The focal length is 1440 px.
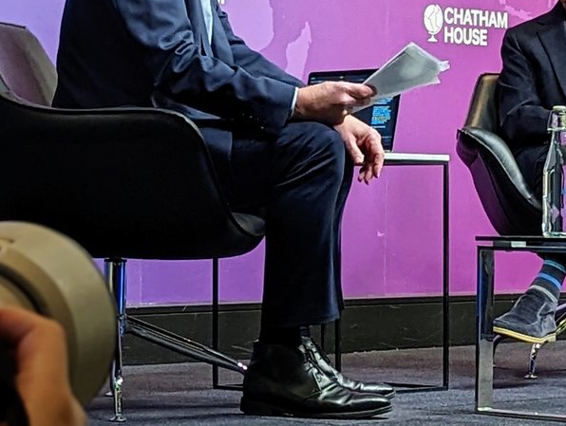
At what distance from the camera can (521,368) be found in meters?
4.30

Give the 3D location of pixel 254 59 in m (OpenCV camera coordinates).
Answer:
(-0.07, -0.37, 3.40)

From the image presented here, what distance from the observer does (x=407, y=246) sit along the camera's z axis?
16.2 ft

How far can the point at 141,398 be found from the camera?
3.43 metres

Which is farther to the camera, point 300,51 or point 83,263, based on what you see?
point 300,51

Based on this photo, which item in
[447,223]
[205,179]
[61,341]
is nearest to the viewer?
[61,341]

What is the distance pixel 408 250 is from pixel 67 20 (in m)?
2.16

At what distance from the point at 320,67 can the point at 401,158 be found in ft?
3.57

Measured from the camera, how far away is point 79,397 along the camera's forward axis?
2.34ft

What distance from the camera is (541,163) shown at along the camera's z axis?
3.93 m

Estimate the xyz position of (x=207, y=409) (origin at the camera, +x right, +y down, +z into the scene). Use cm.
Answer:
(-17, 44, 322)

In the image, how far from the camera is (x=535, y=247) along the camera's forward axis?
3.07m

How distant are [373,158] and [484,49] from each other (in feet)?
7.23

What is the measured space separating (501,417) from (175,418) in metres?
0.71

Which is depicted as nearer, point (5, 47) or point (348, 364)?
point (5, 47)

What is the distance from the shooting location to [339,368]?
12.9 ft

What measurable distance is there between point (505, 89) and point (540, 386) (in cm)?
91

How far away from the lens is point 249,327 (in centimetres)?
442

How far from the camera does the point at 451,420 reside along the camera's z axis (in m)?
3.07

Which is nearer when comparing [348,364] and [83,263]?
[83,263]

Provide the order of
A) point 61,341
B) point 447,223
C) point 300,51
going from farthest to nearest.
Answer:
point 300,51, point 447,223, point 61,341

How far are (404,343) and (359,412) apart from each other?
1850 mm

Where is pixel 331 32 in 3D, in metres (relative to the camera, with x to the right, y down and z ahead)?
(0.16, -0.59, 4.69)
